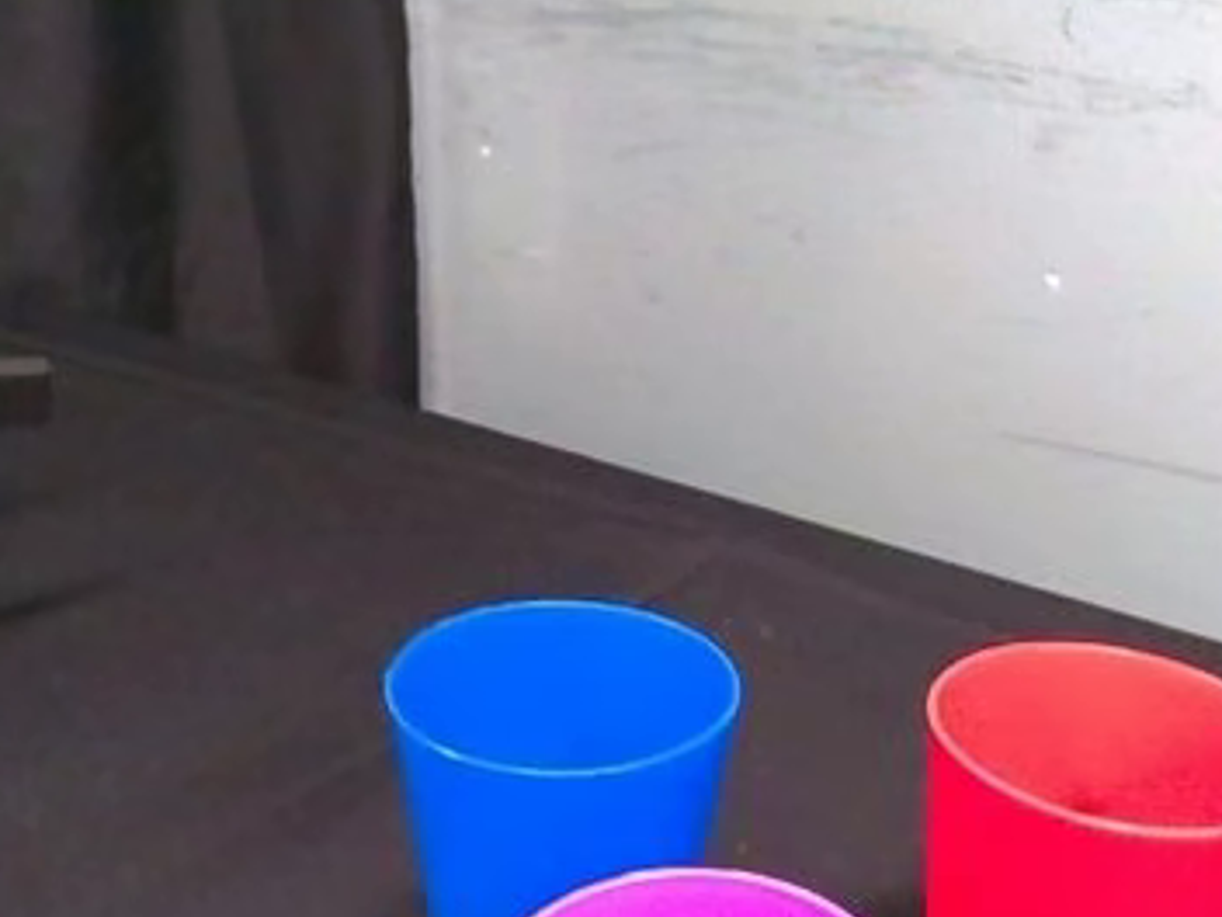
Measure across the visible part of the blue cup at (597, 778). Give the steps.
Physical size ≈ 5.6 cm
Opposite edges: (411, 814), (725, 755)
Size in pixels = √((725 − 411)² + (814 − 755)²) = 319 px
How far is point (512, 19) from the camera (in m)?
0.876
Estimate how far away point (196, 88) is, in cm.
87.2
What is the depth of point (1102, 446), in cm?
74.7
